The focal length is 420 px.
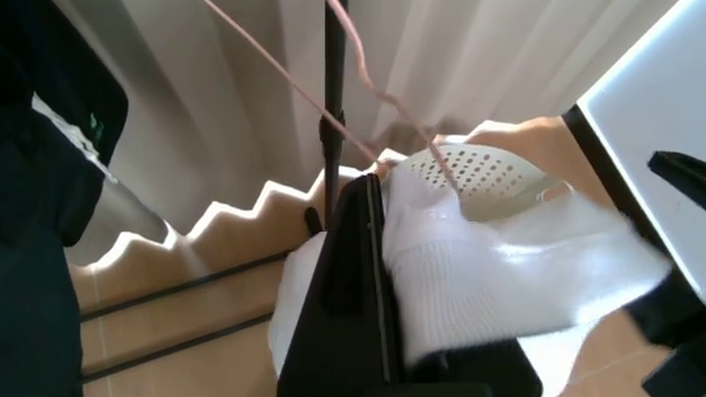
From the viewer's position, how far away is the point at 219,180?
3.638 ft

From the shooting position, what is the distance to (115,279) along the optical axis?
4.065 ft

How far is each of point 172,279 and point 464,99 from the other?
1.02 meters

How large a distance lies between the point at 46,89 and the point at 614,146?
1565 mm

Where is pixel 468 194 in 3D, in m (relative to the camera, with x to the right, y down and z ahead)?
(0.372, -0.014, 1.357)

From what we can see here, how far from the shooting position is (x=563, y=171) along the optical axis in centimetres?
152.5

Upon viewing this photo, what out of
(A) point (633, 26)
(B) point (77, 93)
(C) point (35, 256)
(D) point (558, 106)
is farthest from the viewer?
(D) point (558, 106)

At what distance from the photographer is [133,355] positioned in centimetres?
115.6

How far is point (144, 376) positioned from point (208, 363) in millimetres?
172

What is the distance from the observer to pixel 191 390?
113.4cm

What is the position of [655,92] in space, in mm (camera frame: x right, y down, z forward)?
(889, -313, 1233)

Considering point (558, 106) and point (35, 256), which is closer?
point (35, 256)

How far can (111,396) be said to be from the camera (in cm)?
111.2

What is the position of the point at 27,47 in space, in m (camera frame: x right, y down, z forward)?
(-0.358, -0.166, 0.461)

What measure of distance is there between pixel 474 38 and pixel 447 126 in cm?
45.9

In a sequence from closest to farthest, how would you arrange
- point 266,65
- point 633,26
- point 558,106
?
1. point 266,65
2. point 633,26
3. point 558,106

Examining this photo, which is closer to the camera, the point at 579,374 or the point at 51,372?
the point at 51,372

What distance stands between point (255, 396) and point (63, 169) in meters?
0.87

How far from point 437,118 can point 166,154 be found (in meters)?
0.77

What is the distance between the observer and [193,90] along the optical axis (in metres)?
0.76

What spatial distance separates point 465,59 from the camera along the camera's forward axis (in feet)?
3.32

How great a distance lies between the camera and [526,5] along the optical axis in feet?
3.01

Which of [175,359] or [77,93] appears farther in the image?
[175,359]
